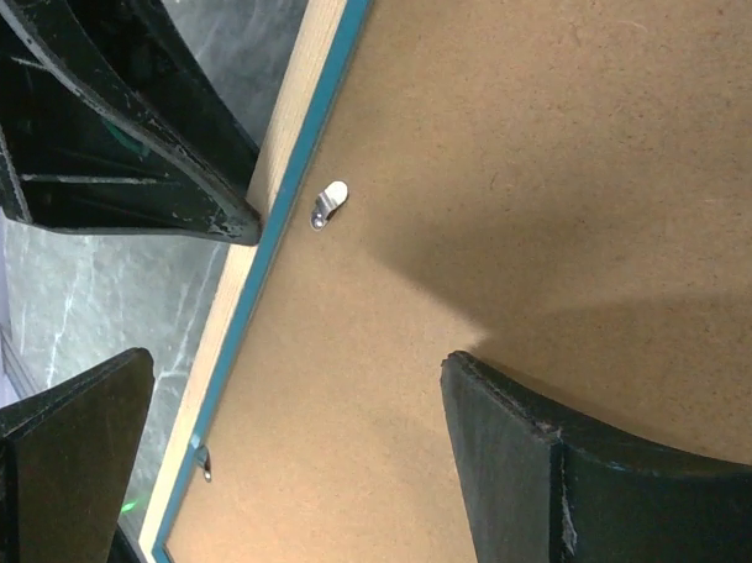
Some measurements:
Which side of the fingers is the small metal clip at (331, 198) on, and how far over, in centimeters?
Should be 1.0 centimetres to the right.
What is the current distance between the fingertips and the brown backing board at (574, 147), in centimeters?
Distance is 8.8 centimetres.
Tool tip moves 4.3 centimetres along its heading. Still short of the small metal clip at (331, 198) afterwards? (Y/N)
Y
